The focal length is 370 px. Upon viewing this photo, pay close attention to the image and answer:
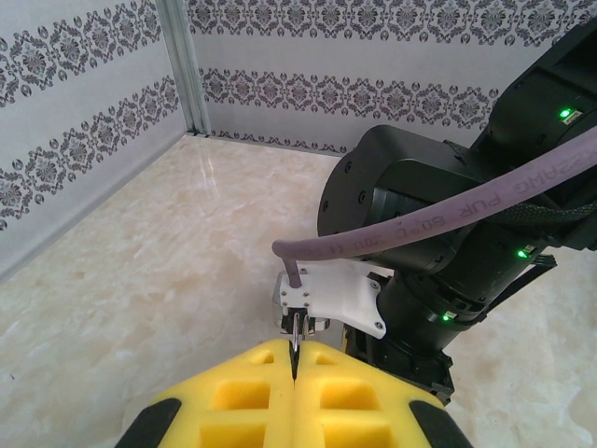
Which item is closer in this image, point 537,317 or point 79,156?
point 537,317

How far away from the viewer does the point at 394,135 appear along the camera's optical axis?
0.583 feet

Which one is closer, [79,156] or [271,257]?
[271,257]

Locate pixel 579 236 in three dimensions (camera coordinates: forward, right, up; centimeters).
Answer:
(16.5, 13.0, -0.4)

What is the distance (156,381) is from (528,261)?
1.056ft

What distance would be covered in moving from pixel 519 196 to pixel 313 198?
0.459 meters

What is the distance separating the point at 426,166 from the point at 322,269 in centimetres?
12.4

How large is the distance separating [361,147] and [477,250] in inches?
3.21

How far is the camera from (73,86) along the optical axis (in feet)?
1.756

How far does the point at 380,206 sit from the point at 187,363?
277 millimetres

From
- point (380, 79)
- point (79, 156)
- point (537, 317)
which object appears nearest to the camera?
point (537, 317)

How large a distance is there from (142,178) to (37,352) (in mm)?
327

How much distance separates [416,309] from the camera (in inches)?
8.80

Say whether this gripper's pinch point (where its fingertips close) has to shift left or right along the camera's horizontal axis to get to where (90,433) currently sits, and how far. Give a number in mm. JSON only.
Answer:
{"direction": "left", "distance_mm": 174}

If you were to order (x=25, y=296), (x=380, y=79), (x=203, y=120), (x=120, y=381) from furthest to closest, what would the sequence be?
1. (x=203, y=120)
2. (x=380, y=79)
3. (x=25, y=296)
4. (x=120, y=381)

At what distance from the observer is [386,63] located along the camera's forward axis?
23.67 inches

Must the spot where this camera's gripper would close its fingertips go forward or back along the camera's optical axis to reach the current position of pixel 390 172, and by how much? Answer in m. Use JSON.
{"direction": "forward", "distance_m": 0.069}

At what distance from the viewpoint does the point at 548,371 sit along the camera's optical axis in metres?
0.329

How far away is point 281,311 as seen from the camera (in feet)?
0.800

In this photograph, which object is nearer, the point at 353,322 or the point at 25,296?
the point at 353,322

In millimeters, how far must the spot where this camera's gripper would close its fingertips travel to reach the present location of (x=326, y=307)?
149

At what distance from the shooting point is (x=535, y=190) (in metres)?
0.096

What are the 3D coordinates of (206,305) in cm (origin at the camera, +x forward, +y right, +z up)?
(41.0, -9.6, -8.8)

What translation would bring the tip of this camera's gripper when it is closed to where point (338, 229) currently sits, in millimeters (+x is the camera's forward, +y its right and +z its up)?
(98, 23, 33)

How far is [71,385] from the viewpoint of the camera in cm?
34.6

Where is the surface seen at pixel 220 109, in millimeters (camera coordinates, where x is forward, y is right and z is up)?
(777, -152, 249)

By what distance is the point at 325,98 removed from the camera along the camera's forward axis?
0.678 metres
